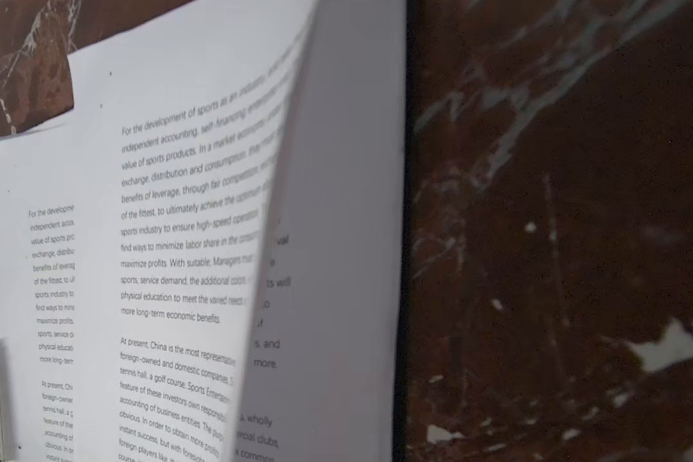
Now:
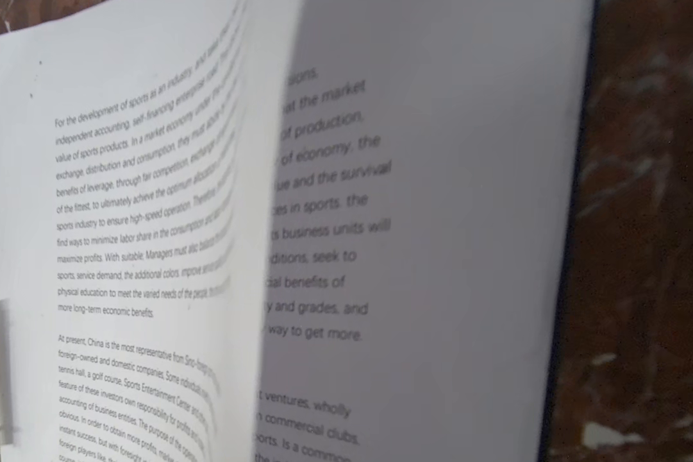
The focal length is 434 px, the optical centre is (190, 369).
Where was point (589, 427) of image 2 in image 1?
[430, 428]
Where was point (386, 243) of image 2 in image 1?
[291, 294]
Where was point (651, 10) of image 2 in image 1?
[446, 137]
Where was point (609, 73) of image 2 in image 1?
[425, 177]
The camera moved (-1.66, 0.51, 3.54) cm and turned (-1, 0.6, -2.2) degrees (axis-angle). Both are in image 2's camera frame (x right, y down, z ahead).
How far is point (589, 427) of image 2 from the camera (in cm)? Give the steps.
In image 1: (430, 428)
Lens distortion: small
Corrected for the turn = (430, 428) rotated by (1, -0.6, 2.2) degrees = (421, 429)
Parallax in x = 421 - 589 = -168 px
Pixels from centre = 421 - 190 = 231 px
Depth = (focal length * move right - pixels from centre * move ahead) / parallax = (434 * (-1.66) - 231 * 3.54) / (-168) = (-720.44 - 817.74) / (-168) = -1538.18 / (-168) = 9.2 cm
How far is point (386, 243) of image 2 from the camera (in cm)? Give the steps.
In image 1: (291, 294)
Lens distortion: small, but non-square pixels can throw off triangulation
Depth ~ 10.9 cm
